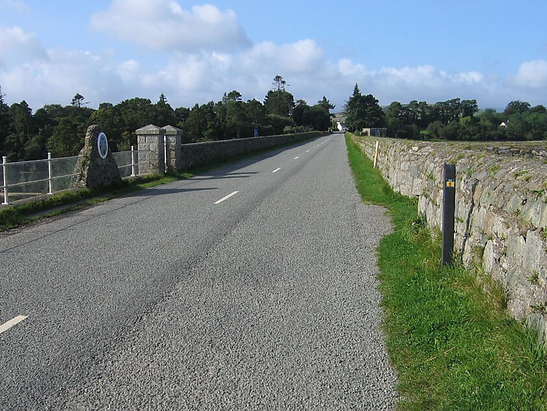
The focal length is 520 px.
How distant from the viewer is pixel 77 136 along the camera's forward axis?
7039cm

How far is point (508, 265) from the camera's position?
477cm

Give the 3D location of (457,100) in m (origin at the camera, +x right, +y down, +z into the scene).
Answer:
(16.33, -9.38, 48.11)

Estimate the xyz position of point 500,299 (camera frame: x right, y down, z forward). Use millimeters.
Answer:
(1982, 820, 4759)

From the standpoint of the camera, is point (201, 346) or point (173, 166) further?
point (173, 166)

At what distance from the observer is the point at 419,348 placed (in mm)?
4300

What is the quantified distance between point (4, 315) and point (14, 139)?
7744 cm

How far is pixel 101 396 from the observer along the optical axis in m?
3.47

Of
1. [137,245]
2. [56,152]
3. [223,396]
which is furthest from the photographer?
[56,152]

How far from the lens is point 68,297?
5.46 metres

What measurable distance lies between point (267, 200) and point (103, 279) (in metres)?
7.09

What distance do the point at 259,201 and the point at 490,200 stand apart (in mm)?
7660

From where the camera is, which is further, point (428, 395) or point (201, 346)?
point (201, 346)

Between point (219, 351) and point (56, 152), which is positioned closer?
point (219, 351)

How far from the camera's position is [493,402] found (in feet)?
11.1

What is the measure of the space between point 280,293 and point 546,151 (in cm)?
888

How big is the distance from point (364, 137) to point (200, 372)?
33418mm

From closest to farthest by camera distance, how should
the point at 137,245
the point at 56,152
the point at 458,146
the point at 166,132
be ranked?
1. the point at 137,245
2. the point at 458,146
3. the point at 166,132
4. the point at 56,152

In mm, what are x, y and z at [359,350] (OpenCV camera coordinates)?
(693, 1172, 4300)

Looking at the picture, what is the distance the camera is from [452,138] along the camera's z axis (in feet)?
91.6

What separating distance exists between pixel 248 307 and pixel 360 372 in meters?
1.62

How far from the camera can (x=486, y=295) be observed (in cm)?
501

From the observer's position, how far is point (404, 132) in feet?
159
